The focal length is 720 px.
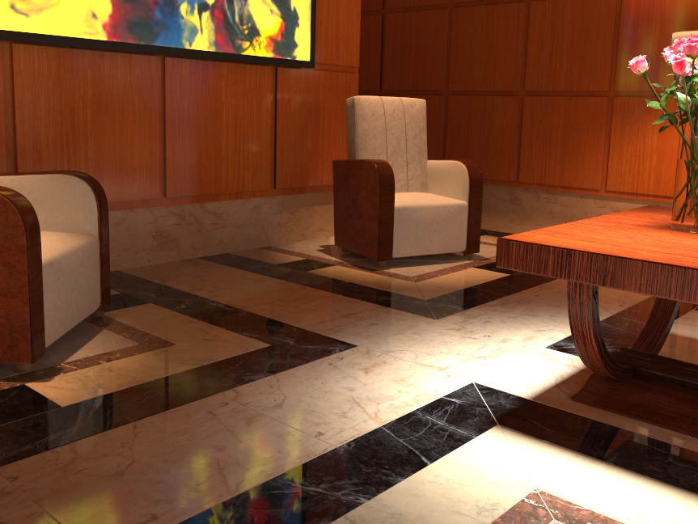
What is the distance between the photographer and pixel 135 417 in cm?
204

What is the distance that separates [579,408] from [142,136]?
2.61 metres

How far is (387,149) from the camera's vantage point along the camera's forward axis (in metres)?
4.38

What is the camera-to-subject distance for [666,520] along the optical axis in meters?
1.59

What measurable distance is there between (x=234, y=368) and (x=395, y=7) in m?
5.44

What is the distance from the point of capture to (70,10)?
328 centimetres

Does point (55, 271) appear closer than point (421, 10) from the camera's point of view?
Yes

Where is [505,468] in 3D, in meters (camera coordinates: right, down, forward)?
(0.39, 0.51, 1.80)

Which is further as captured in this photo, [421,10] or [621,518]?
[421,10]

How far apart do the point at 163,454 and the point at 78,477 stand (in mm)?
206

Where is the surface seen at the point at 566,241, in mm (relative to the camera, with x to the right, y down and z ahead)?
(590, -56, 1934)

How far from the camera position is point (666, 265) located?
167 centimetres

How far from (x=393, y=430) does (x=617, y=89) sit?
14.9 feet

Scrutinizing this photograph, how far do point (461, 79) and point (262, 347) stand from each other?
462 centimetres

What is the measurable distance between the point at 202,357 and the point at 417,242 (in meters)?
1.87

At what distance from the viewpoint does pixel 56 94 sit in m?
3.36

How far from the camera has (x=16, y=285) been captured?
88.4 inches

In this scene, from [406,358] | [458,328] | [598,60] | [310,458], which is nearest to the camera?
[310,458]

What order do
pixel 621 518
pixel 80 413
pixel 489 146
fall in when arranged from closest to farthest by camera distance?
1. pixel 621 518
2. pixel 80 413
3. pixel 489 146

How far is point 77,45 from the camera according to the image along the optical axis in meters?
3.33

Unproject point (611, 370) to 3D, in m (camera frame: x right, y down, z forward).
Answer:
(0.78, 0.32, 2.15)

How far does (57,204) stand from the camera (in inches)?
111

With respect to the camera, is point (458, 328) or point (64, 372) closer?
point (64, 372)
